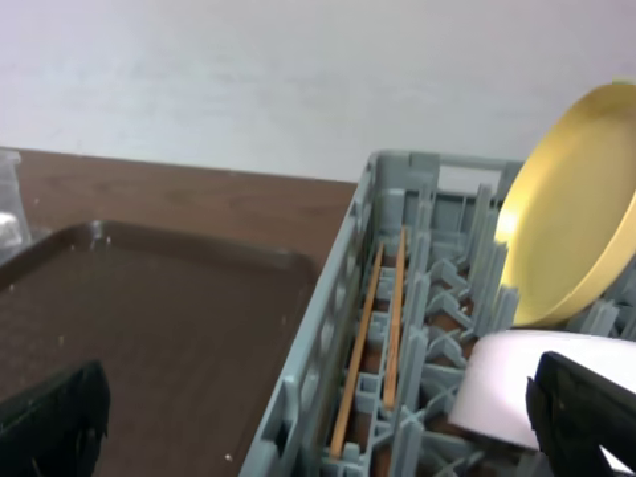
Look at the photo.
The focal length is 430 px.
[request] Range to point 634,160?
[reply] I'd say 0.27 m.
[request] Between point 84,322 and point 65,31, how much farther out is the latter?
[reply] It's 0.25 m deeper.
[request] which one is more distant point 121,298 or point 583,440
[reply] Point 121,298 lies farther out.
[request] Relative to the camera, is point 481,418 nearer than point 473,338? (yes/no)
[reply] Yes
[request] In three-dimensional space, how far apart are point 65,31 and point 473,338?
[reply] 0.67 m
